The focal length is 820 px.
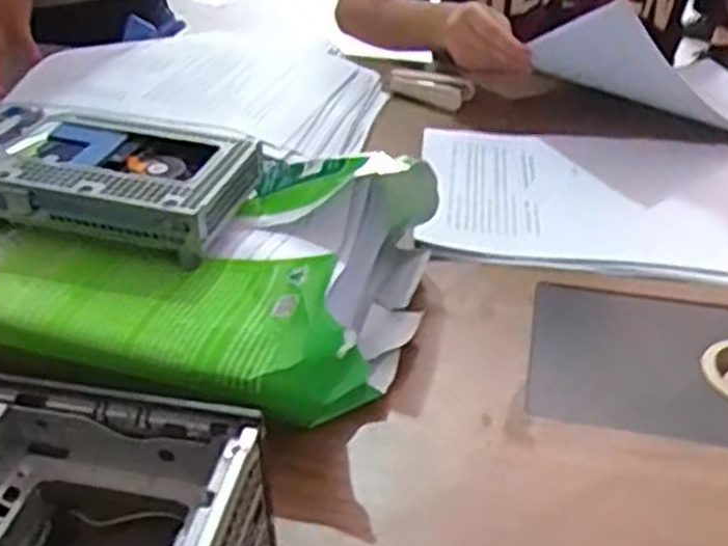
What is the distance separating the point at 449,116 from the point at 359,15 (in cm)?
35.6

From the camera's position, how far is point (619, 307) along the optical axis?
0.615 metres

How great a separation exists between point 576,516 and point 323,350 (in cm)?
17.0

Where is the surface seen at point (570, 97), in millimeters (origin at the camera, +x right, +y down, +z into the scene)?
(220, -187, 882)

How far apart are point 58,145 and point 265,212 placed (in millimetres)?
172

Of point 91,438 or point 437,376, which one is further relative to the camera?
point 437,376

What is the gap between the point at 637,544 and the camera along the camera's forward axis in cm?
43.6

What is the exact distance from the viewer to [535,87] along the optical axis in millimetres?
888

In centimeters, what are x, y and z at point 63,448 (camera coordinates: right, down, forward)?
(-14.9, 8.8, 40.5)

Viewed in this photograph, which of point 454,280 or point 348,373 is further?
point 454,280

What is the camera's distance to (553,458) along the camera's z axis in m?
0.493

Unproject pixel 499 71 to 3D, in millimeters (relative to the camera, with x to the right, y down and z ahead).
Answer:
(148, -221, 908)

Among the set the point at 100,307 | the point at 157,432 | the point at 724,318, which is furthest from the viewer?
the point at 724,318

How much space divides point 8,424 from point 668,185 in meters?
0.594

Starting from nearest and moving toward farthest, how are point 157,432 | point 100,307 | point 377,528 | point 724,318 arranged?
point 157,432 → point 377,528 → point 100,307 → point 724,318

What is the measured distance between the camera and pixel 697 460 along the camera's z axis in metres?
0.485

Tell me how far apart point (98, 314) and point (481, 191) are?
0.362 metres

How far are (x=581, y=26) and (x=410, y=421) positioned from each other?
48.9 cm

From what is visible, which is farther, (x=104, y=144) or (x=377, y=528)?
(x=104, y=144)

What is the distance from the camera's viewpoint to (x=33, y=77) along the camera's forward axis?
935mm

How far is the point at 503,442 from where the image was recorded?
19.64 inches

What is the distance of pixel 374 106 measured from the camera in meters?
0.899

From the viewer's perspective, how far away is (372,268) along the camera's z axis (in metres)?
0.614
